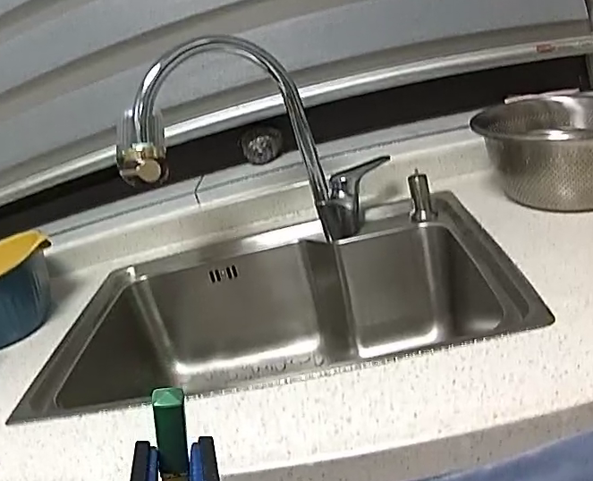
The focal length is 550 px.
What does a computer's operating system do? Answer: It manages the computer's hardware and lets other programs run on it.
distance the surface at (436, 314) and the sink at (263, 312)
Round it. Reply in plain English. Answer: As the crow flies, the surface at (436, 314) to the sink at (263, 312) is 28 cm.
Need depth of the surface at (558, 426) from the camera. Round it. Reply in plain English. Answer: The distance between the camera and the surface at (558, 426) comes out to 37 cm.
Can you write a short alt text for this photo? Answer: A stainless steel double sink set in a pale speckled countertop, seen at a tilt.
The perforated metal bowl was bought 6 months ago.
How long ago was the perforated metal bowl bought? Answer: 6 months ago
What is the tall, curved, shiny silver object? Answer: A faucet
Find which of the sink at (263, 312) and the surface at (451, 456) lies farther from the camera. Reply in plain English. Answer: Between the sink at (263, 312) and the surface at (451, 456), the one lying at greater depth is the sink at (263, 312).
How far from the camera would you say the surface at (147, 115) is? Round it. Reply in plain English. Answer: The camera sees the surface at (147, 115) at a depth of 65 cm.
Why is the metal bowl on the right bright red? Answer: It isn't red; it's silver.
